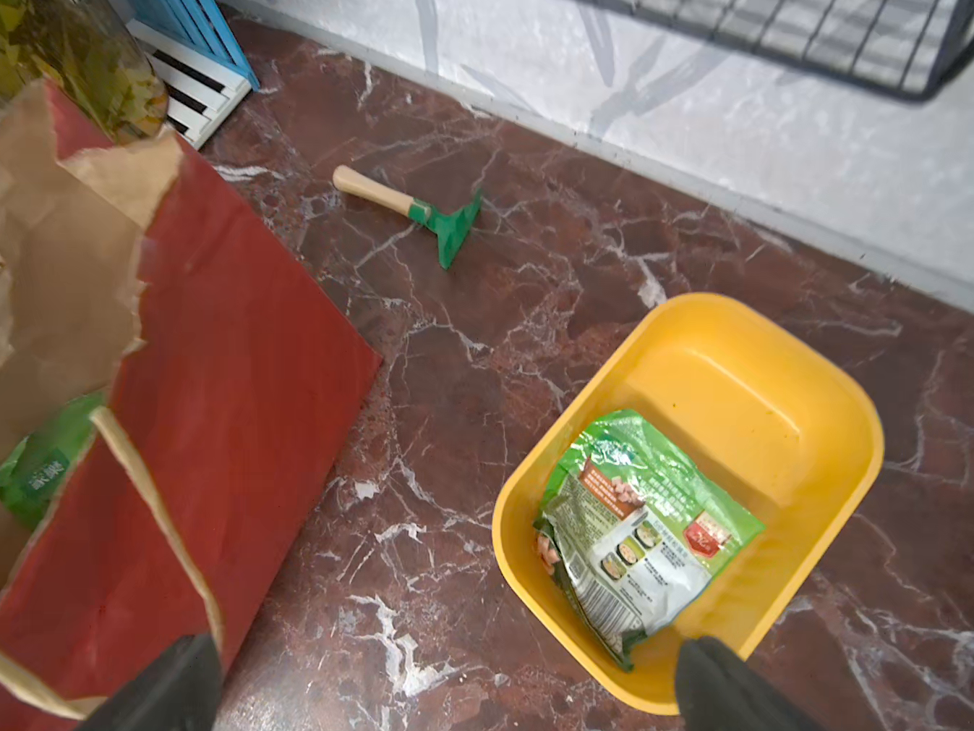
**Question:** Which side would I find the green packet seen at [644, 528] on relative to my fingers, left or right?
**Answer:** Right.

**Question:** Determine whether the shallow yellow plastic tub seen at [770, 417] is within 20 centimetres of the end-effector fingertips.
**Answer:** No.

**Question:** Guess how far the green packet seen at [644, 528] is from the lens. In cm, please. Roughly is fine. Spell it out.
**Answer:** Thirty-six centimetres.

